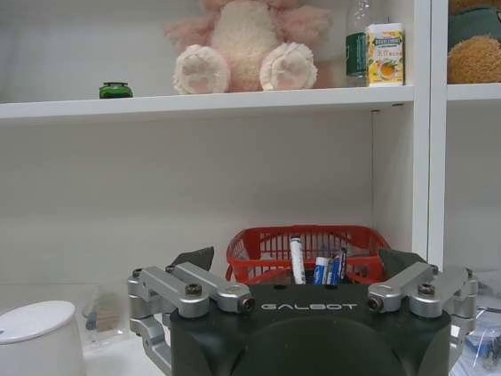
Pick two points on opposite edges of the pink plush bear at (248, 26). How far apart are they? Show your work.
Physical size ~ 23.5 cm
Opposite edges: (171, 26), (330, 26)
Apparent size = 330 - 171 = 159 px
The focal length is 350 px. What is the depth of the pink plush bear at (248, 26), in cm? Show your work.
Depth = focal length * physical size / apparent size = 350 * 23.5 / 159 = 51.7 cm
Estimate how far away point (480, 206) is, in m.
0.654
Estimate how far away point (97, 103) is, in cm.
42.5
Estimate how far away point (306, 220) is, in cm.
67.3
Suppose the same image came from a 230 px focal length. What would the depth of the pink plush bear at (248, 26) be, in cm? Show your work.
Depth = focal length * physical size / apparent size = 230 * 23.5 / 159 = 34.0 cm
